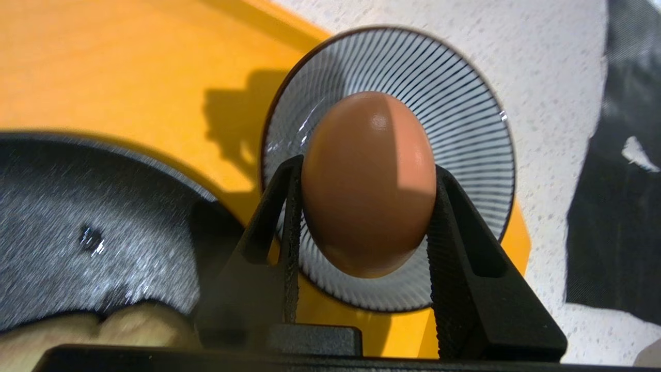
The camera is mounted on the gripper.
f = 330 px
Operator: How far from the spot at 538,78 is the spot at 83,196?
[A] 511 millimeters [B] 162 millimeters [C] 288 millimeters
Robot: C
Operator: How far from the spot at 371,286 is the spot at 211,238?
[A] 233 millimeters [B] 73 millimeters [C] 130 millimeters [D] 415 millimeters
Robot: B
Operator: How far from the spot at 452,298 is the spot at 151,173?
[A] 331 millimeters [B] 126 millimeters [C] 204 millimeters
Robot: B
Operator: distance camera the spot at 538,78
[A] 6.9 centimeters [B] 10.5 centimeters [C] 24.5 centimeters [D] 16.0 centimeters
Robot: C
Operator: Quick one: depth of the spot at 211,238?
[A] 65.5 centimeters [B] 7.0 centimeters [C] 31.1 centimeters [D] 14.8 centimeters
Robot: D
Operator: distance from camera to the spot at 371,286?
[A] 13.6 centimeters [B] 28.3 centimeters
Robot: A
